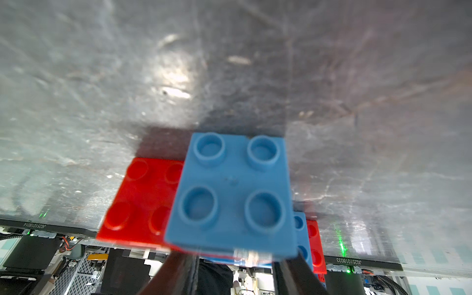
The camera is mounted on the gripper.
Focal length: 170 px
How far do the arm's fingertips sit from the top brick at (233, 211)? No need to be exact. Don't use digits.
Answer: sixty-two millimetres
